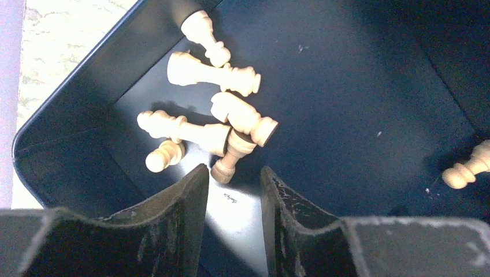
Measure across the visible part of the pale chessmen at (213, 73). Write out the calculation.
Actual size ≈ 4.9 cm
Opposite edges: (167, 66), (260, 82)
Size in pixels = √((260 − 167)² + (82 − 66)²) = 94 px
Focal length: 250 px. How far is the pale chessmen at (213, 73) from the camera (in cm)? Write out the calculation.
Distance = focal length × actual size ÷ size in pixels = 250 × 4.9 ÷ 94 = 13.0 cm
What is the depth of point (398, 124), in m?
0.134
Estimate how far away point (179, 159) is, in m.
0.154
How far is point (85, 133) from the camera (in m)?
0.151
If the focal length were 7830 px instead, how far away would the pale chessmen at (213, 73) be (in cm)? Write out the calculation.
Distance = focal length × actual size ÷ size in pixels = 7830 × 4.9 ÷ 94 = 408.2 cm
